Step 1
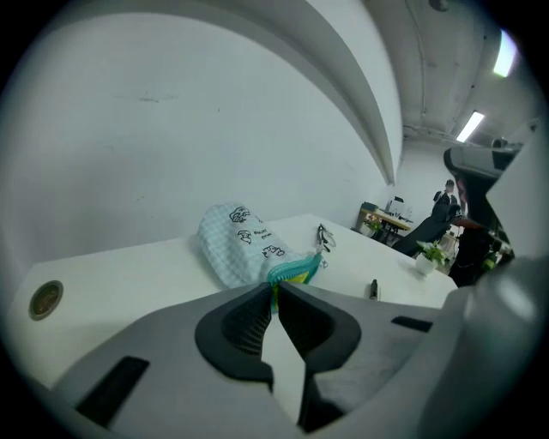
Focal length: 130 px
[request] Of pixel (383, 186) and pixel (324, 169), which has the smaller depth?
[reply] pixel (324, 169)
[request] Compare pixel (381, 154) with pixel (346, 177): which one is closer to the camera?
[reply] pixel (346, 177)
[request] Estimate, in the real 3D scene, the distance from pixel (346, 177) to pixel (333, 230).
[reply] about 66 cm
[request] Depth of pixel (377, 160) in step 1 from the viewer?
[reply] about 133 cm
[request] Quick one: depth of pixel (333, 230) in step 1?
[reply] about 40 cm
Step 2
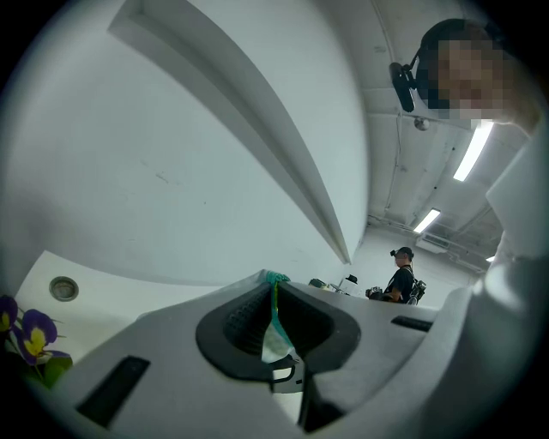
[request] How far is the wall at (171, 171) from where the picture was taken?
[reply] about 35 cm
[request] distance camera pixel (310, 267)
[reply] about 149 cm
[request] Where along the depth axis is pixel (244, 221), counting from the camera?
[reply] about 62 cm
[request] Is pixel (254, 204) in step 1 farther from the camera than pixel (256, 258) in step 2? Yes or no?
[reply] no
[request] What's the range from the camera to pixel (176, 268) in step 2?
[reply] about 43 cm
